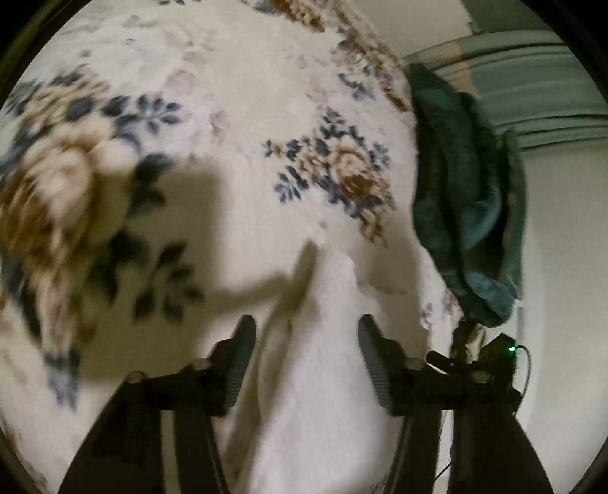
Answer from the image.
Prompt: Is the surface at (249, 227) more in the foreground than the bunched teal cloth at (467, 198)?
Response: yes

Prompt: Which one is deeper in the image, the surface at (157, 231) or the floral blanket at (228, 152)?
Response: Farther: the floral blanket at (228, 152)

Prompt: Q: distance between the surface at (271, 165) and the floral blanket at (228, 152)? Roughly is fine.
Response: They're about 4 centimetres apart.

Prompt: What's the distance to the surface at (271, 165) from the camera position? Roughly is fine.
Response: That's 19 centimetres.

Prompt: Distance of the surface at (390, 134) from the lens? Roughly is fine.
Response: Depth: 39 centimetres.

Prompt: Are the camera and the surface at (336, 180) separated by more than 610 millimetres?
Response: no

